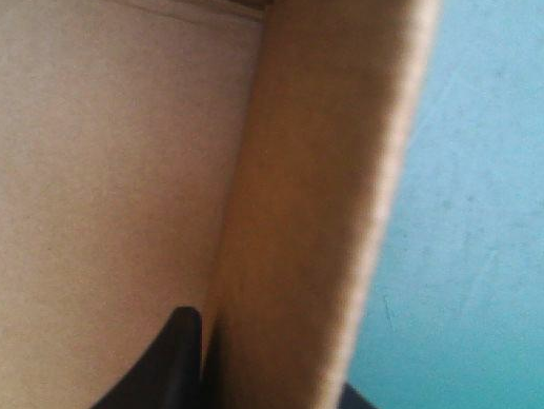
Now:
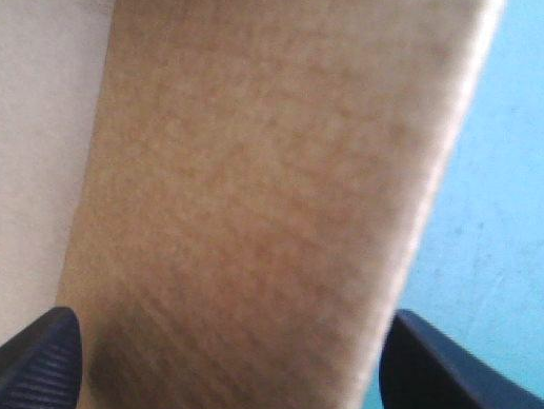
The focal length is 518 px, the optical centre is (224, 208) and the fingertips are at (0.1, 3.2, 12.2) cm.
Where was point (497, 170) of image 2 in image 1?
[485, 138]
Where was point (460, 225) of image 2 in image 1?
[448, 198]
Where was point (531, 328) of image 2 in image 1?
[529, 304]
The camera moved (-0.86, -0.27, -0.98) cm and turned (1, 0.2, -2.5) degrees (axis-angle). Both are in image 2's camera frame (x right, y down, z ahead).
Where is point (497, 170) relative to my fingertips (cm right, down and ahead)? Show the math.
In image 1: (485, 138)
Lens distortion: small
Corrected for the turn = (485, 138) rotated by (-1, -0.2, 2.5) degrees = (485, 159)
Parallax in x = 485 − 497 = -12 px
Pixels from centre = 485 − 224 = 261 px
Depth = (focal length × move right − pixels from centre × move ahead) ÷ parallax = (518 × (-0.86) − 261 × (-0.98)) ÷ (-12) = (-445.48 − (-255.78)) ÷ (-12) = -189.7 ÷ (-12) = 15.8 cm
Right of the camera = (x − centre x) × depth ÷ focal length = (497 − 224) × 15.8 ÷ 518 = 8.3 cm
Down from the camera = (y − centre y) × depth ÷ focal length = (170 − 208) × 15.8 ÷ 518 = -1.2 cm
Offset = (right, down, depth) − fingertips = (8.3, -1.2, 15.8) − (0.1, 3.2, 12.2) = (8.2, -4.4, 3.6) cm
Between the fingers? no
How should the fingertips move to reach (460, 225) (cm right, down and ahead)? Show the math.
In image 1: (448, 198)
Lens distortion: small
Corrected for the turn = (448, 198) rotated by (-1, -0.2, 2.5) degrees = (446, 217)
Parallax in x = 446 − 460 = -14 px
Pixels from centre = 446 − 224 = 222 px
Depth = (focal length × move right − pixels from centre × move ahead) ÷ parallax = (518 × (-0.86) − 222 × (-0.98)) ÷ (-14) = (-445.48 − (-217.56)) ÷ (-14) = -227.92 ÷ (-14) = 16.3 cm
Right of the camera = (x − centre x) × depth ÷ focal length = (460 − 224) × 16.3 ÷ 518 = 7.4 cm
Down from the camera = (y − centre y) × depth ÷ focal length = (225 − 208) × 16.3 ÷ 518 = 0.5 cm
Offset = (right, down, depth) − fingertips = (7.4, 0.5, 16.3) − (0.1, 3.2, 12.2) = (7.3, -2.7, 4.1) cm
Between the fingers? no
